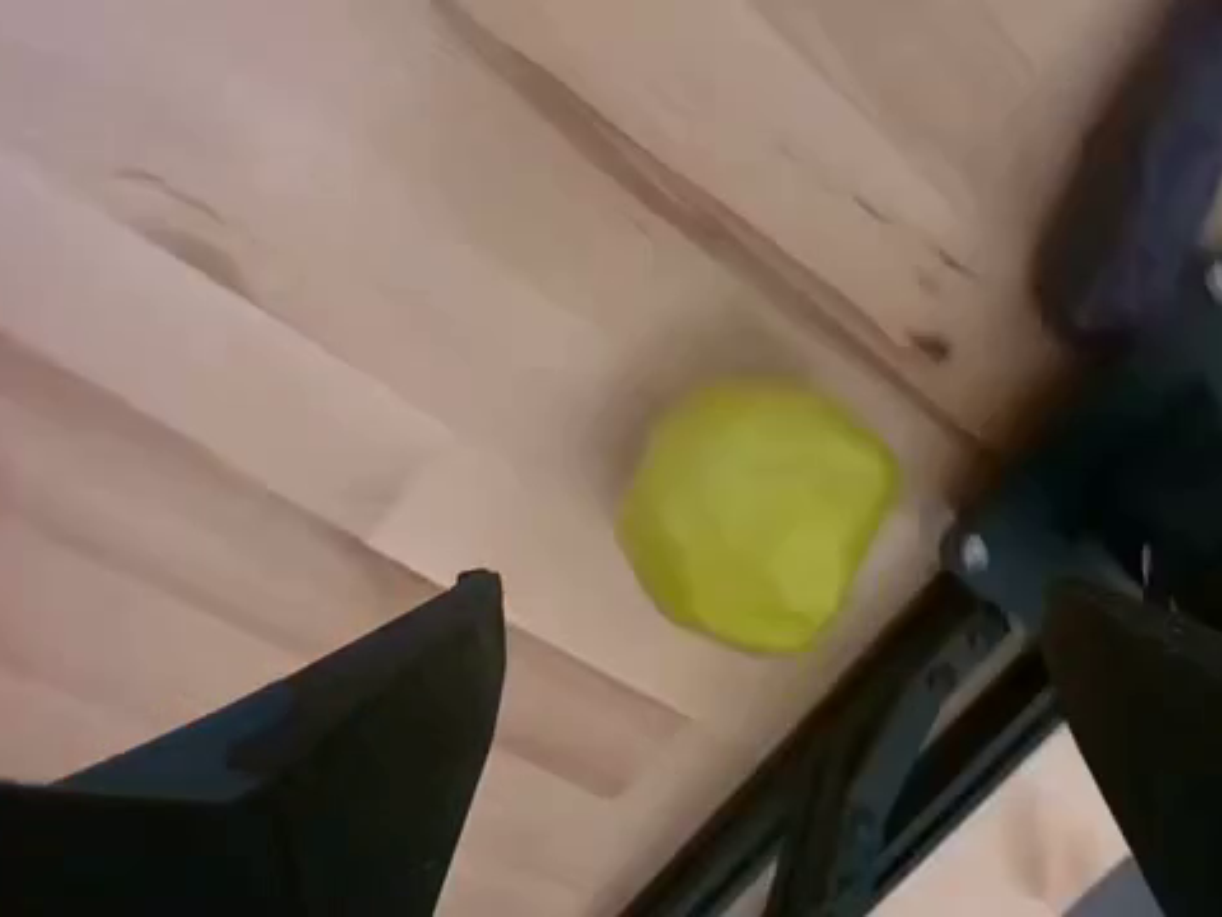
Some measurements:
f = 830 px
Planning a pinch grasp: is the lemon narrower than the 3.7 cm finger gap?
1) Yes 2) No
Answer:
2
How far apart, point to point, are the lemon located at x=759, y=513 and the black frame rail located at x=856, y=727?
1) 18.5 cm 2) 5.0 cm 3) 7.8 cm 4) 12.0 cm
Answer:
4
